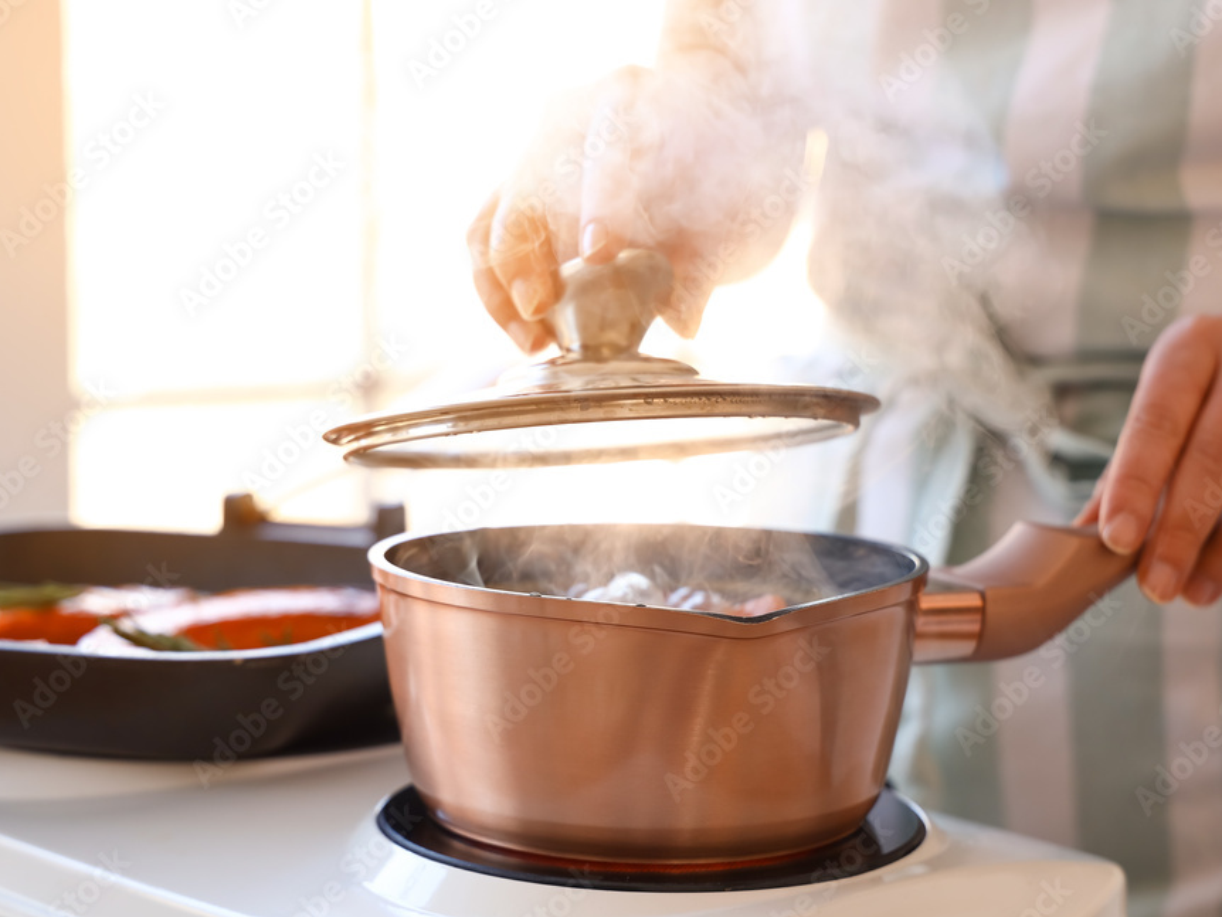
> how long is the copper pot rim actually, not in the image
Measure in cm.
approx. 16.1 centimeters
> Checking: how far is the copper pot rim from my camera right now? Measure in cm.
approx. 46.8 centimeters
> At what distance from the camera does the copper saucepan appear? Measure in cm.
approx. 47.5 centimeters
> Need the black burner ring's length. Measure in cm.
approx. 17.6 centimeters
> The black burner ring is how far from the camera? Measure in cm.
approx. 50.2 centimeters
